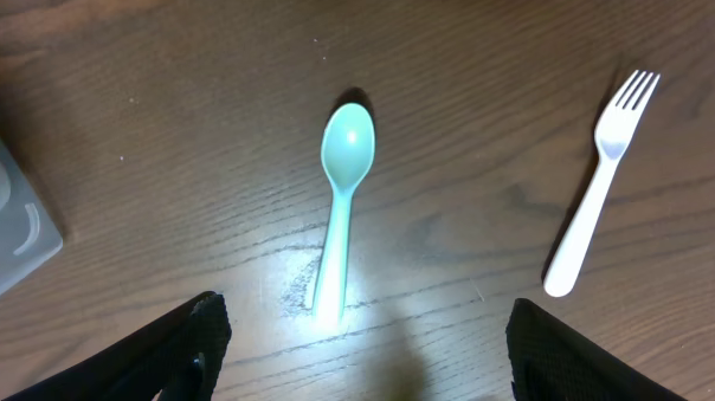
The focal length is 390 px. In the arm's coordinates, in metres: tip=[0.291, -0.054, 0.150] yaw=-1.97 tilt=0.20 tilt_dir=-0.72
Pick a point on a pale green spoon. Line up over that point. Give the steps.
Pale green spoon: at (340, 212)
Spot straight below the gripper: (348, 185)
Offset right in the picture ≈ -0.006 m
Offset up in the picture ≈ -0.020 m
Picture right, in the arm's axes = (cos(yaw), sin(yaw)) = (cos(-1.97), sin(-1.97)) = (-0.389, -0.921)
Picture up, in the arm's axes = (-sin(yaw), cos(yaw)) = (0.921, -0.389)
Move = offset right × picture right + offset up × picture up = -0.006 × (-0.389, -0.921) + (-0.020) × (0.921, -0.389) = (-0.016, 0.013) m
Goal = tip + move = (0.291, -0.054) + (-0.016, 0.013) = (0.275, -0.041) m
Distance to move = √((-0.016)² + 0.013²) = 0.021 m
Lined up before the move (within 0.02 m)? 0.021 ≥ 0.02, so no
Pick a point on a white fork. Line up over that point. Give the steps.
White fork: at (597, 194)
Spot straight below the gripper: (348, 185)
Offset right in the picture ≈ 0.165 m
Offset up in the picture ≈ -0.010 m
Picture right, in the arm's axes = (cos(yaw), sin(yaw)) = (cos(-1.97), sin(-1.97)) = (-0.389, -0.921)
Picture up, in the arm's axes = (-sin(yaw), cos(yaw)) = (0.921, -0.389)
Move = offset right × picture right + offset up × picture up = 0.165 × (-0.389, -0.921) + (-0.010) × (0.921, -0.389) = (-0.073, -0.148) m
Goal = tip + move = (0.291, -0.054) + (-0.073, -0.148) = (0.218, -0.202) m
Distance to move = √((-0.073)² + (-0.148)²) = 0.165 m
Lined up before the move (within 0.02 m)? 0.165 ≥ 0.02, so no
